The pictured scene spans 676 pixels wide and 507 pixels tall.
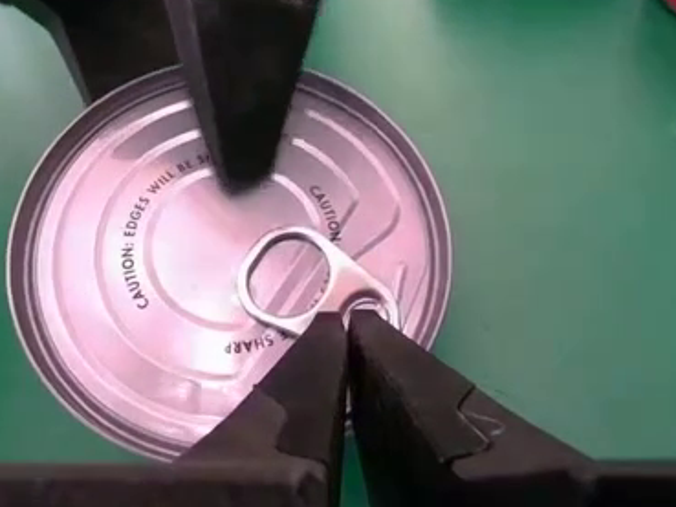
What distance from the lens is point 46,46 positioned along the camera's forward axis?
236 millimetres

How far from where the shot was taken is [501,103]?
181 millimetres

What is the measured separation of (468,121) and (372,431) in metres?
0.117

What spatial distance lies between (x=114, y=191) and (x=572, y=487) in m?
0.105

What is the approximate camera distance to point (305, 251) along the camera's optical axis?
0.118 metres

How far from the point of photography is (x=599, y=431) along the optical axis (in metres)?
0.128

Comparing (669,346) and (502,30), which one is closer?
(669,346)

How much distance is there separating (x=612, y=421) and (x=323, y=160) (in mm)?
82

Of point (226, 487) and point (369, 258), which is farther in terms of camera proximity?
point (369, 258)

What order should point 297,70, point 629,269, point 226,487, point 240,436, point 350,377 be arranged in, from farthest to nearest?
1. point 629,269
2. point 297,70
3. point 350,377
4. point 240,436
5. point 226,487

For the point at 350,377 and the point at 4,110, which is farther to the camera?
the point at 4,110

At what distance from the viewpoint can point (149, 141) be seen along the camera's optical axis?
0.124 m

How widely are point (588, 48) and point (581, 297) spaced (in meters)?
0.088

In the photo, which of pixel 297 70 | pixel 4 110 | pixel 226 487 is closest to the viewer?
pixel 226 487

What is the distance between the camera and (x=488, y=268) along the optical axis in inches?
5.99

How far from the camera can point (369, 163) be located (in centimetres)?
12.7

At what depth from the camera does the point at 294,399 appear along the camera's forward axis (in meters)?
0.071

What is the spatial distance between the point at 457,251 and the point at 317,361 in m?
0.081

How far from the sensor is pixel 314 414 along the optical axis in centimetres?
6.8

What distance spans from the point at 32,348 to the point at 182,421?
0.103ft

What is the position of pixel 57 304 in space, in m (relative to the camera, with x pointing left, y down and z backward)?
(0.054, 0.010, -0.110)

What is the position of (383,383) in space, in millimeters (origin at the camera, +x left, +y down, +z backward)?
(-6, 17, -81)

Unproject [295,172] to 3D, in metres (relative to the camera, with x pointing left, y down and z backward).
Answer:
(0.009, -0.017, -0.125)
